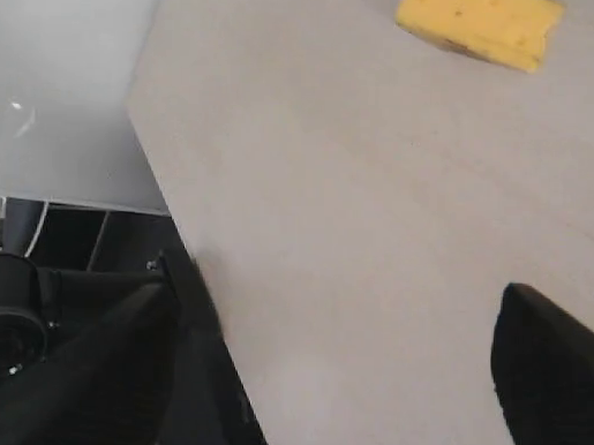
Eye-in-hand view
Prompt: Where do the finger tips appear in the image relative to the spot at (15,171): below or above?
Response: Below.

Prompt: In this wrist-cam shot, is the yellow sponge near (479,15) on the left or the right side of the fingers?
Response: Right.

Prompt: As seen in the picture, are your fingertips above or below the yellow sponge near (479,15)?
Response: Below.

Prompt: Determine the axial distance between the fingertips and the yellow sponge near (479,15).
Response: 173 millimeters.

